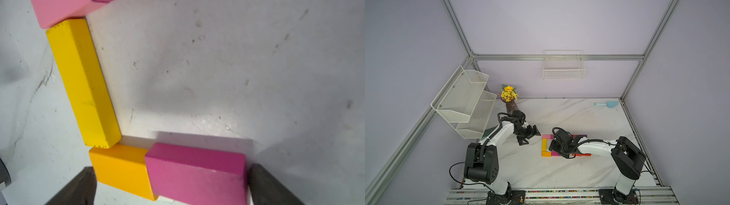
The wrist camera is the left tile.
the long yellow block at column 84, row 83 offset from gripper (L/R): Left: 6 cm
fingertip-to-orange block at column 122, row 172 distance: 5 cm
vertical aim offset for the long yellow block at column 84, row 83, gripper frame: Up: 3 cm
